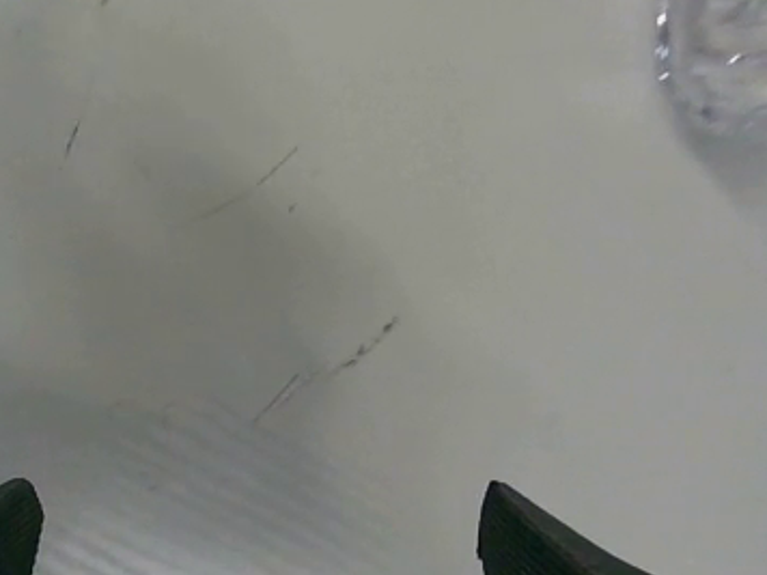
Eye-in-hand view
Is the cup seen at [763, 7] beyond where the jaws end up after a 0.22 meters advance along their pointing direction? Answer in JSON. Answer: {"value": false}
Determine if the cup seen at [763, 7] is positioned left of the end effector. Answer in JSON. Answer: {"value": false}
